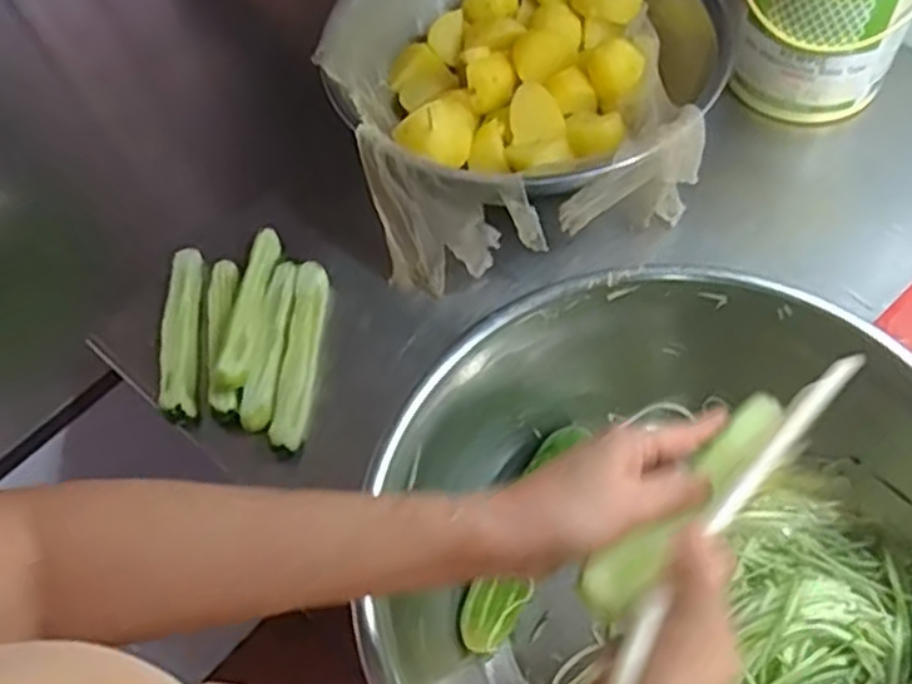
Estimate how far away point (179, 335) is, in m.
0.716
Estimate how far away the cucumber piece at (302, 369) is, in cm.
70.8
